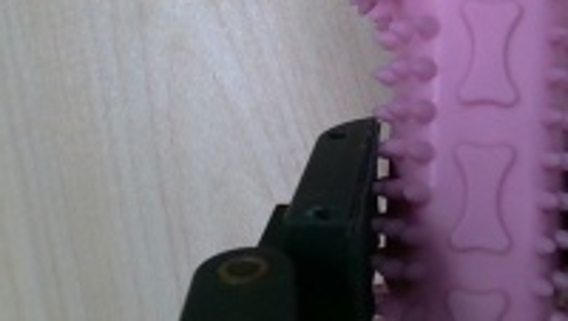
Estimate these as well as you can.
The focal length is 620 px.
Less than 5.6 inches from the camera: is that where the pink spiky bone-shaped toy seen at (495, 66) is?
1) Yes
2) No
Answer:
1
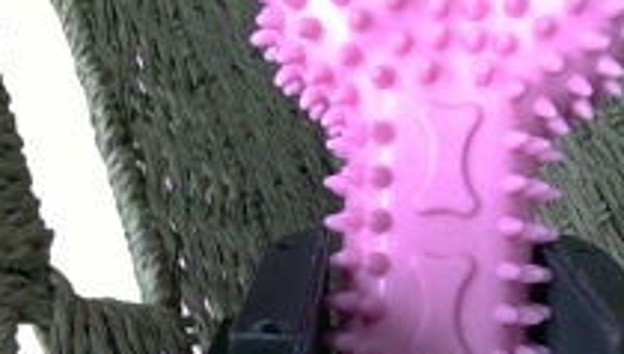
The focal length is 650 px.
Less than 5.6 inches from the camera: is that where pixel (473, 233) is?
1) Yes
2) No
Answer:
1
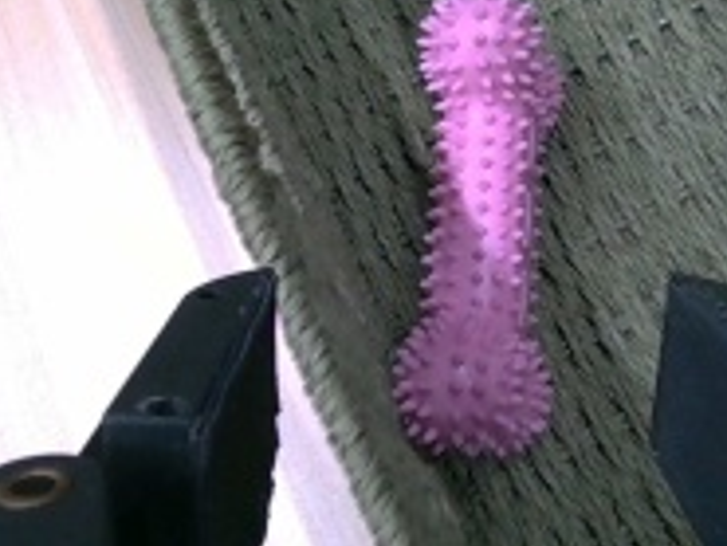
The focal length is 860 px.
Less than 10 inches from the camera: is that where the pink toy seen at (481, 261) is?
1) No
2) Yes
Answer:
2
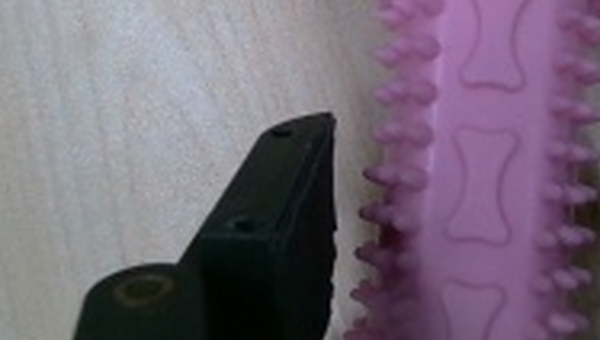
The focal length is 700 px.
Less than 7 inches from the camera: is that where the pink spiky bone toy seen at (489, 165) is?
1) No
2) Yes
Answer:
2
